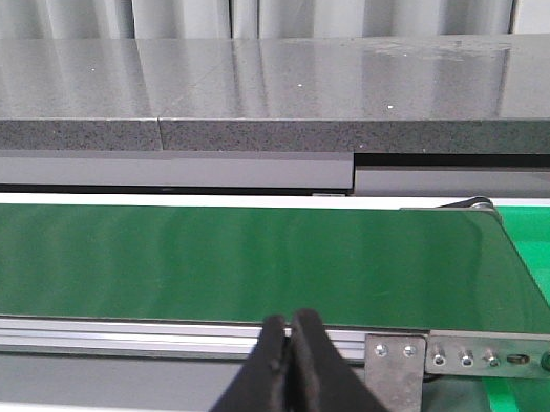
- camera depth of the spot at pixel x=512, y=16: 112.9 centimeters
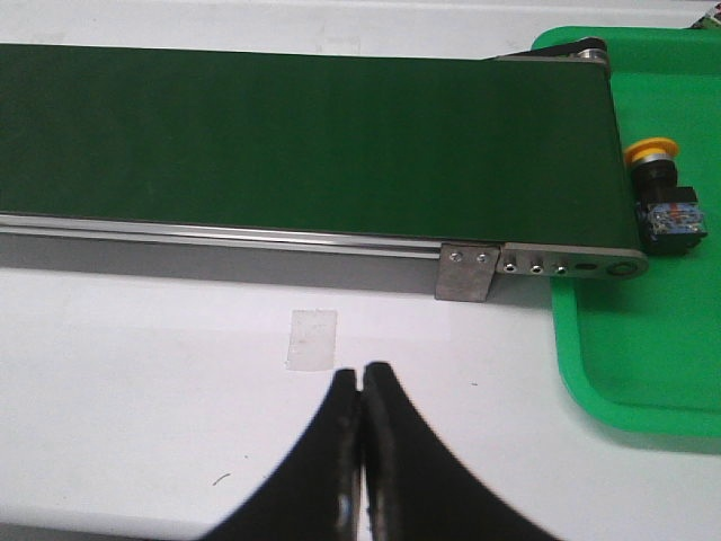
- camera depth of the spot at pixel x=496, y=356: 36.1 centimeters
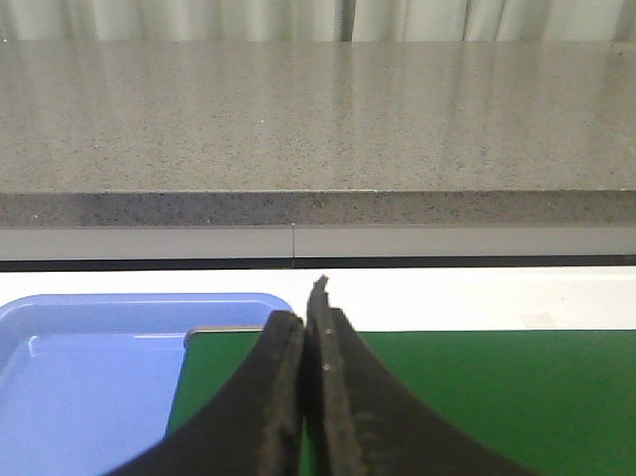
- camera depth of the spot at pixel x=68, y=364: 45.7 centimeters
